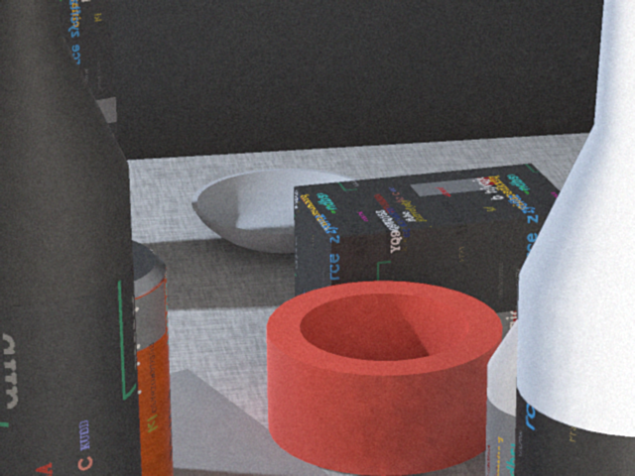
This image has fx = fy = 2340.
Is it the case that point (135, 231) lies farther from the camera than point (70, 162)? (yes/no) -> Yes.
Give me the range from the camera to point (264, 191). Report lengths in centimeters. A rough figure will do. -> 132 centimeters.
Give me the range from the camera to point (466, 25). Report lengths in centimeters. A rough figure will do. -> 147 centimeters.
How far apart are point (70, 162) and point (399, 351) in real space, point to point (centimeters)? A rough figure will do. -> 32 centimeters.
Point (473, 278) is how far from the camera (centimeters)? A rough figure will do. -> 112 centimeters.
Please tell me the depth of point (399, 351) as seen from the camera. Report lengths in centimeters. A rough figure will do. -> 110 centimeters.
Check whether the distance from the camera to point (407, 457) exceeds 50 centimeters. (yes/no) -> Yes.
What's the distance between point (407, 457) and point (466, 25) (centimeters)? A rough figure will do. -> 51 centimeters.
